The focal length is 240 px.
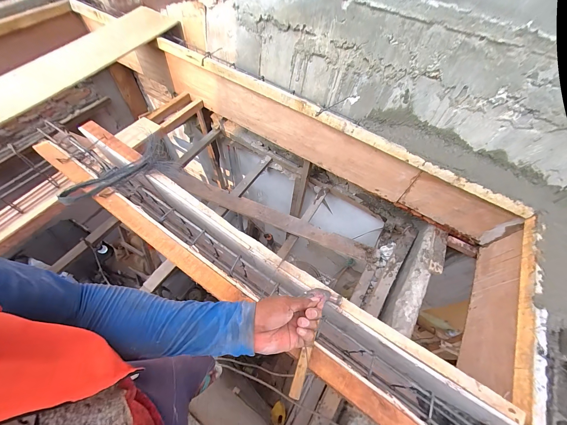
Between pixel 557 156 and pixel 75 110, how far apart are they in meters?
2.943

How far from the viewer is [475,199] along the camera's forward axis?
1.080 meters

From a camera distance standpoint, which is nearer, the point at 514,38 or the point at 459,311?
the point at 514,38

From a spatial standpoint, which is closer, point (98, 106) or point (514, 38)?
point (514, 38)

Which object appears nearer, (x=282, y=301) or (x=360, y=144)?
(x=282, y=301)

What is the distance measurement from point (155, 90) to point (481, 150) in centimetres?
233.0

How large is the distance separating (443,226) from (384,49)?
36.24 inches

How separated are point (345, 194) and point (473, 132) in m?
0.809

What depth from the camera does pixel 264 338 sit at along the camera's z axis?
0.346 m

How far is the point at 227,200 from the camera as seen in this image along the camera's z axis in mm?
1544

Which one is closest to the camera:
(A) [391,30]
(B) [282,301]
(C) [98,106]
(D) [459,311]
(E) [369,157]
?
(B) [282,301]

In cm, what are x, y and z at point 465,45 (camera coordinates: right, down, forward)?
(66.4, -60.7, 87.8)

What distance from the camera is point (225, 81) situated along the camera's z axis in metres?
1.340

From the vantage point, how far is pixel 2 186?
1.004m

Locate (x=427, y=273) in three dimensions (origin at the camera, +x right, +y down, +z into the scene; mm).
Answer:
(732, 311, 1223)

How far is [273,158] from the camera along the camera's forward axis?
180.5 centimetres

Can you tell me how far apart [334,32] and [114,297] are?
1269 millimetres

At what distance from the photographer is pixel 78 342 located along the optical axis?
0.788ft

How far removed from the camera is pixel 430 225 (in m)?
1.374

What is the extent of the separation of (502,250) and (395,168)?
590 mm

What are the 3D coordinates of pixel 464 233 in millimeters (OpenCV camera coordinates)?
(929, 106, 1239)

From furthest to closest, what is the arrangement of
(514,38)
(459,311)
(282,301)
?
(459,311)
(514,38)
(282,301)

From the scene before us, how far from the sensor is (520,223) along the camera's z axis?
1044 mm
